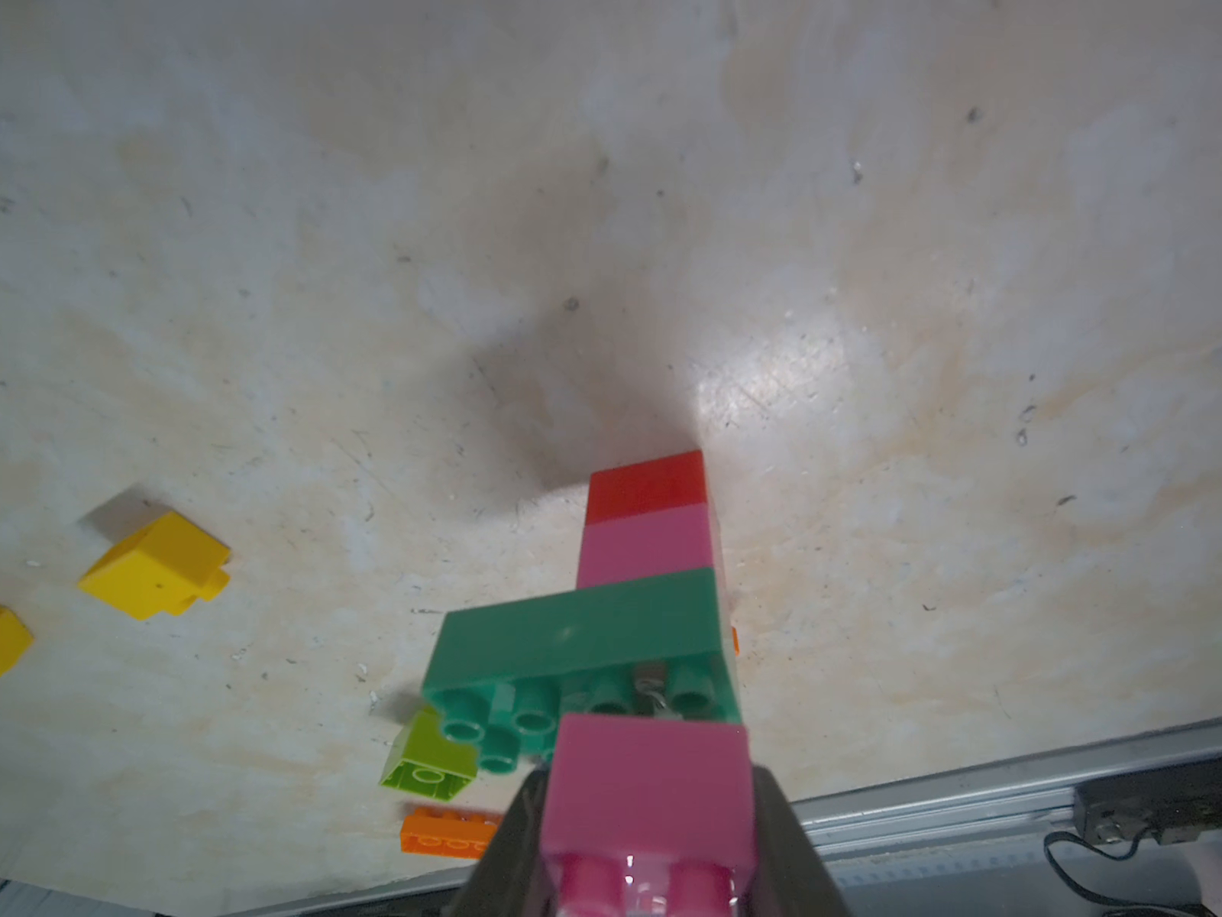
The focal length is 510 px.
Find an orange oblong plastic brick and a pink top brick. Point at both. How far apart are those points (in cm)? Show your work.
Orange oblong plastic brick: pixel (441, 832), depth: about 26.5 cm
Pink top brick: pixel (649, 797), depth: about 7.2 cm
Gap in the image plane: about 16.6 cm
Depth gap = 26.5 - 7.2 = 19.3 cm
Straight-line distance = sqrt(gap in the image plane^2 + depth gap^2) = sqrt(16.6^2 + 19.3^2) = 25.5 cm
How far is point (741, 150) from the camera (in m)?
0.10
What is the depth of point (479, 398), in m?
0.13
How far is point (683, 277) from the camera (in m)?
0.11
